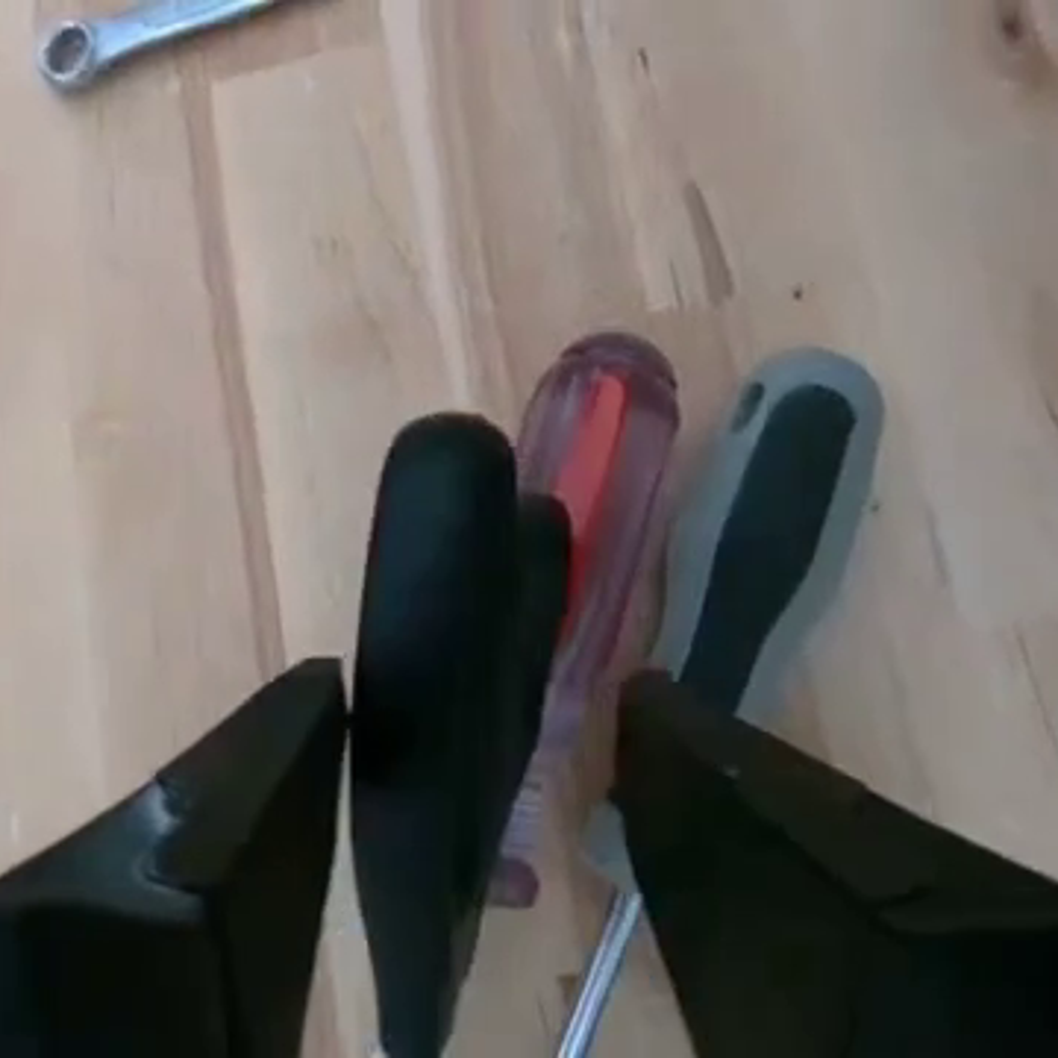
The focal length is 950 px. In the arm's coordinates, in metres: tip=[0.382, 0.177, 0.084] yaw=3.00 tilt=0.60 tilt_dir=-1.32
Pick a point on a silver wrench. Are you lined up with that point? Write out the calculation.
Silver wrench: pixel (86, 45)
Spot straight below the gripper: (487, 692)
Offset right in the image ≈ -0.112 m
Offset up in the image ≈ 0.164 m
Image right, in the arm's axes = (cos(yaw), sin(yaw)) = (cos(3.00), sin(3.00)) = (-0.990, 0.141)
Image up, in the arm's axes = (-sin(yaw), cos(yaw)) = (-0.141, -0.990)
Move = offset right · image right + offset up · image up = -0.112 · (-0.990, 0.141) + 0.164 · (-0.141, -0.990) = (0.088, -0.178) m
New position = tip + move = (0.382, 0.177) + (0.088, -0.178) = (0.470, -0.001) m
Length of the move = √(0.088² + (-0.178)²) = 0.199 m
Lined up (within 0.02 m)? 0.199 ≥ 0.02, so no
